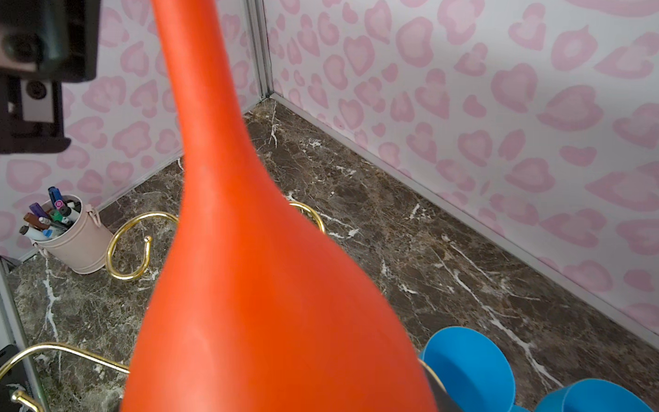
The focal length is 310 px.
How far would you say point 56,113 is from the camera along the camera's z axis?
99 mm

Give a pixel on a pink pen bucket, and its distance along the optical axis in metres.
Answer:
(70, 237), 0.465 metres

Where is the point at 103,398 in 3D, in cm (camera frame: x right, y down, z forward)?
(-34.6, 27.7, 43.4)

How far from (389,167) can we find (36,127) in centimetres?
65.4

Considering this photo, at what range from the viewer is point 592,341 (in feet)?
1.71

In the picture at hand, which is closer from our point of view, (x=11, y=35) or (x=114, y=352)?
(x=11, y=35)

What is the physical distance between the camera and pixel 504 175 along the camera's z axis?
0.56m

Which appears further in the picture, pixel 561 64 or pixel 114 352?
pixel 114 352

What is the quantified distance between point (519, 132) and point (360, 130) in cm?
31.0

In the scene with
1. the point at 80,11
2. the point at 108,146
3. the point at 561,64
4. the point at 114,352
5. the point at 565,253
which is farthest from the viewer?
the point at 108,146

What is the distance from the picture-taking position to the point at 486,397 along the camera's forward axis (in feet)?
1.16

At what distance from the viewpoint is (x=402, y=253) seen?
1.929ft

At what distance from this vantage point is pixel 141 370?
0.05m

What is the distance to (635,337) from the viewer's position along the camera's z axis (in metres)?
0.53

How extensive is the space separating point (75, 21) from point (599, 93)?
0.53 metres

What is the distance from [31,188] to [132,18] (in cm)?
37.9

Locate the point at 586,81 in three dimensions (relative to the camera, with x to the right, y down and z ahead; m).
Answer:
(0.303, -0.140, 0.426)

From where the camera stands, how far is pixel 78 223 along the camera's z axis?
18.49 inches
